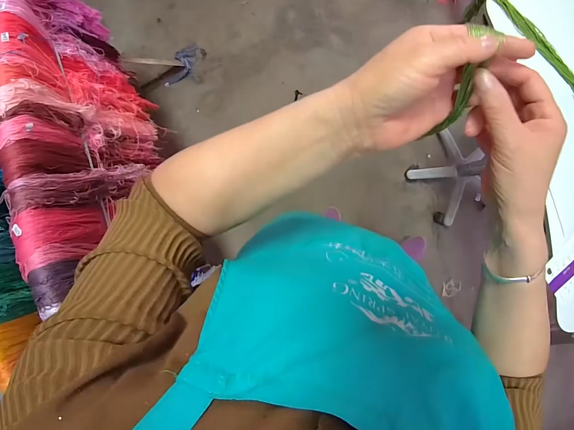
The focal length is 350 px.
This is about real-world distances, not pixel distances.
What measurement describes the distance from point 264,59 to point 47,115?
105.1 cm

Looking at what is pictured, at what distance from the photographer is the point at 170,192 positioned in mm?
295

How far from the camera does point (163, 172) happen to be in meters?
0.302

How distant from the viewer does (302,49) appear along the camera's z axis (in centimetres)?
133.5

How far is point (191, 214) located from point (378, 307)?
0.172 meters

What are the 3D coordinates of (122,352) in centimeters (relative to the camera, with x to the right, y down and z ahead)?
(-10.0, 8.5, 18.3)

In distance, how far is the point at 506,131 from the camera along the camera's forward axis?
0.653 ft

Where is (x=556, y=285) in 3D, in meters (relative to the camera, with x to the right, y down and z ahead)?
(0.404, 0.122, 0.406)

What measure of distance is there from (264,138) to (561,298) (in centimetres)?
51.0

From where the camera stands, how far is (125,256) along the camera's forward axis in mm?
256

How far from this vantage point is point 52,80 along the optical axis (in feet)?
1.805

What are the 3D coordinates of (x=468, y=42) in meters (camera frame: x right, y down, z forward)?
(0.118, -0.110, 0.183)

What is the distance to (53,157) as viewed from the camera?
52.6cm

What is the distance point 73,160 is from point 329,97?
58.8 centimetres

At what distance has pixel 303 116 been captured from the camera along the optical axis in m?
0.237

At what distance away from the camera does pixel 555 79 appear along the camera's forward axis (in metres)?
0.387

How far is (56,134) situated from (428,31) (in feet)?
2.033
